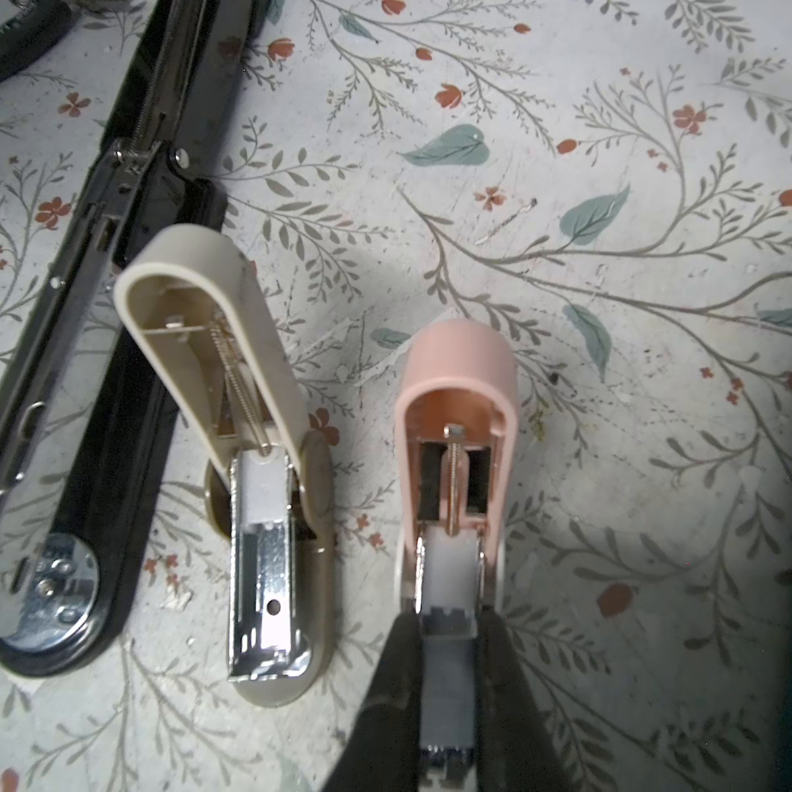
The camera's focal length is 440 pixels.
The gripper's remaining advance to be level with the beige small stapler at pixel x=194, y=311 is 2.4cm.
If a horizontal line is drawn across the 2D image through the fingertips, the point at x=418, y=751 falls below it.
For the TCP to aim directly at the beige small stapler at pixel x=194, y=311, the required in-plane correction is 4.9cm to the left and 6.0cm up.
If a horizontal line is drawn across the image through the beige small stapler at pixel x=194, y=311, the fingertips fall below it.
